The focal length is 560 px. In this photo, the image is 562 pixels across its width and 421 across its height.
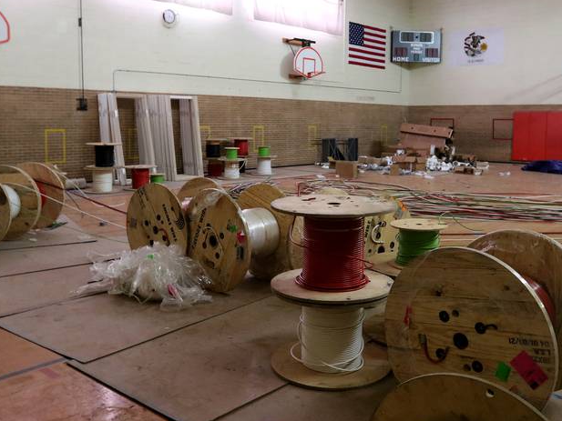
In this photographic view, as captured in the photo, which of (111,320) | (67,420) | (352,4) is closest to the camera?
(67,420)

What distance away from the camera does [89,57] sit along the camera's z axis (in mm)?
11008

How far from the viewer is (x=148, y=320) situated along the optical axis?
3.86 metres

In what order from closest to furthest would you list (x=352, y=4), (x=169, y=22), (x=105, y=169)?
(x=105, y=169) < (x=169, y=22) < (x=352, y=4)

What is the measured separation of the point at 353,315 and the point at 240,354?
74 centimetres

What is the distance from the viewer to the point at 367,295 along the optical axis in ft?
9.99

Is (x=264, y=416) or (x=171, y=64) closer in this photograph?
(x=264, y=416)

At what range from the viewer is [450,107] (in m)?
18.4

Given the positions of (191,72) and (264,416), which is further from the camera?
(191,72)

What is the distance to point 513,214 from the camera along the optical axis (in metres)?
7.74

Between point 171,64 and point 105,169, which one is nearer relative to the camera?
point 105,169

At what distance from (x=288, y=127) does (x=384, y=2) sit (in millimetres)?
6056

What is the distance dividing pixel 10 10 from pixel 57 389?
9067 mm

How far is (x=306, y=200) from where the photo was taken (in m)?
3.43

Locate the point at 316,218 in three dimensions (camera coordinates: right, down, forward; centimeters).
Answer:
(20, 5, 312)

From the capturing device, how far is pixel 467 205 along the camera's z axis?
8334mm

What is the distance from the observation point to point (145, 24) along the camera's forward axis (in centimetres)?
1188

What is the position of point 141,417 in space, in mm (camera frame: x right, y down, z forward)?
(-645, 961, 2596)

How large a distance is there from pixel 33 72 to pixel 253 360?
29.3ft

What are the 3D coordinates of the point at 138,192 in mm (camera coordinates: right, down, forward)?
(-1263, -162, 4972)

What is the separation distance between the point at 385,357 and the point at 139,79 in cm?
1000

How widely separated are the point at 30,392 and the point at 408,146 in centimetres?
1599

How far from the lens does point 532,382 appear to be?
2.26 metres
